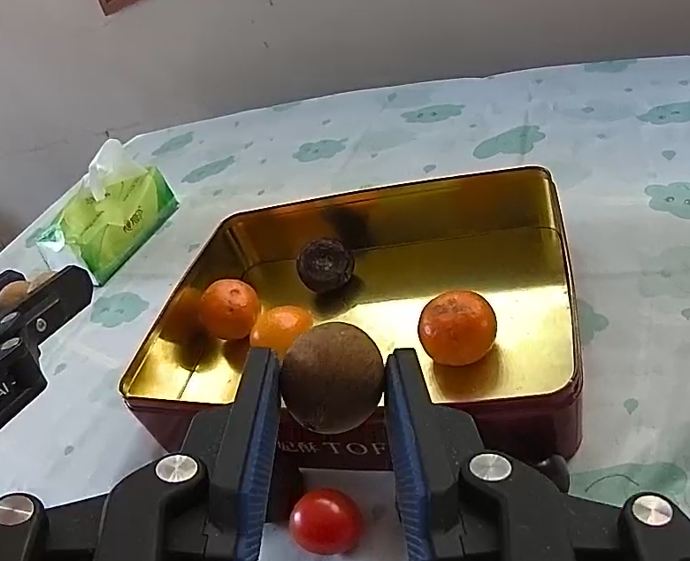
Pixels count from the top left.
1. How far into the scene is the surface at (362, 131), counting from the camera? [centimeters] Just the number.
57.0
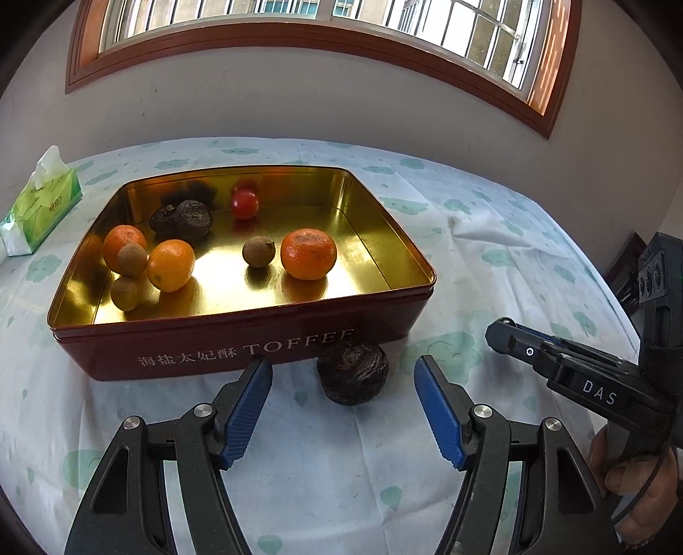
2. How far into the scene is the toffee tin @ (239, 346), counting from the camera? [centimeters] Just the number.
12.2
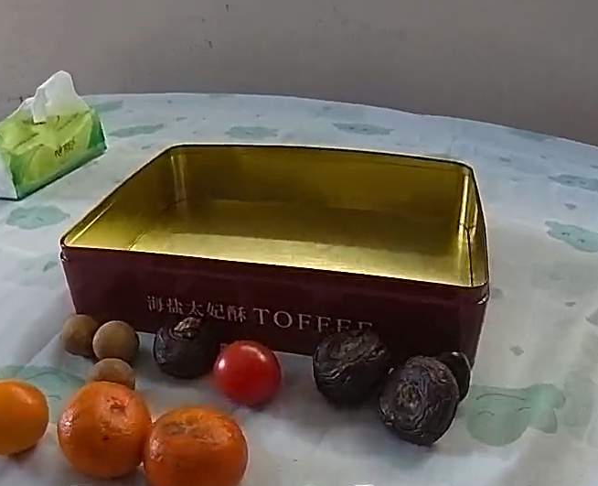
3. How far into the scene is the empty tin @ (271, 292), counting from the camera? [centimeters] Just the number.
28.0
